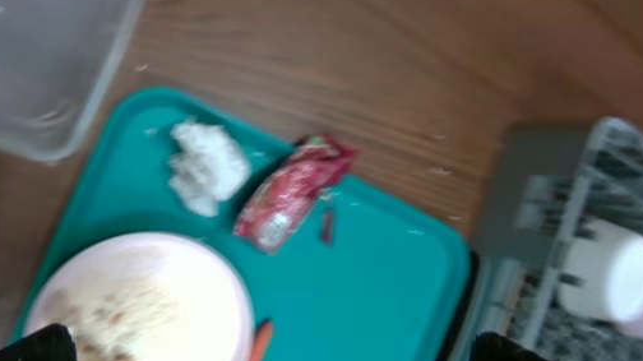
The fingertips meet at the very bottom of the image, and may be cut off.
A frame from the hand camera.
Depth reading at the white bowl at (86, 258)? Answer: Looks like 33.6 centimetres.
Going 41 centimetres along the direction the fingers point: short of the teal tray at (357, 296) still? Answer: No
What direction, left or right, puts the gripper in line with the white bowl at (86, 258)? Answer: Left, that's it.
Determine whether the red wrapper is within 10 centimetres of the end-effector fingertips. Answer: No
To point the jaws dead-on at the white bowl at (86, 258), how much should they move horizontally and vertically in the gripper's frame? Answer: Move the gripper 15.2 centimetres left and 11.7 centimetres down.
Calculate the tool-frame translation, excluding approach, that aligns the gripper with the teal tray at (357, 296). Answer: To line the gripper up with the teal tray at (357, 296) in its own frame, it should move 9.1 centimetres right and 21.4 centimetres down.
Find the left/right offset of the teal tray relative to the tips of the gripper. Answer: Close to 9.1 centimetres right.
